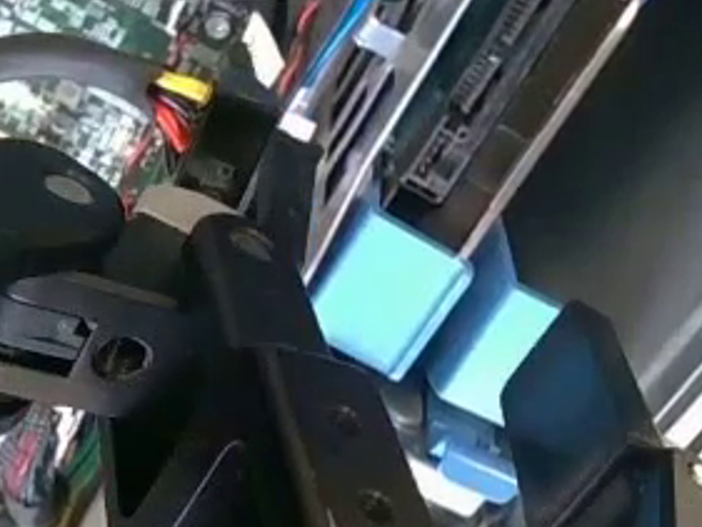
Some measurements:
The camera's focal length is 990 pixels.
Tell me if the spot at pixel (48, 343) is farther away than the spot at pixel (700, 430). Nope
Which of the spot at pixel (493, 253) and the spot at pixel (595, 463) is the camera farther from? The spot at pixel (493, 253)
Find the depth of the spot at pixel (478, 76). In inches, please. Roughly 6.3 inches
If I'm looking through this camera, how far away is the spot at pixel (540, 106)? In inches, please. Roughly 6.4 inches
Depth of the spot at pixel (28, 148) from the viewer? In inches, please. Roughly 4.3 inches
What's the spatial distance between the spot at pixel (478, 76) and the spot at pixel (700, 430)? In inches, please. Roughly 2.9 inches
